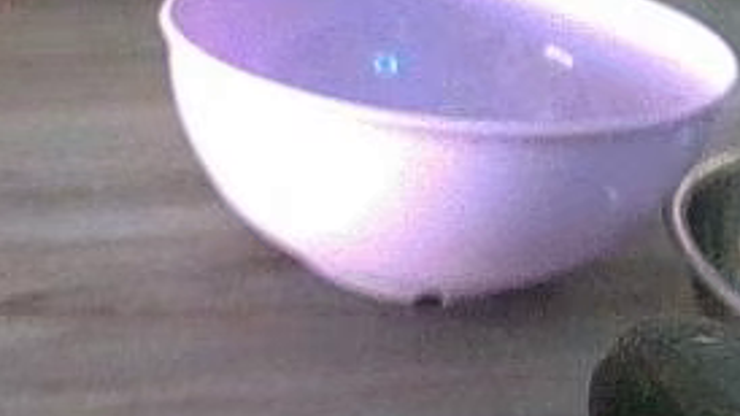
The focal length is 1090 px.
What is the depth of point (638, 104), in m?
0.269
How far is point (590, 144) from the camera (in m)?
0.204
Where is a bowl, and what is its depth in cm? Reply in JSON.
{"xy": [441, 128], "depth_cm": 20.2}
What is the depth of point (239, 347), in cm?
24.3
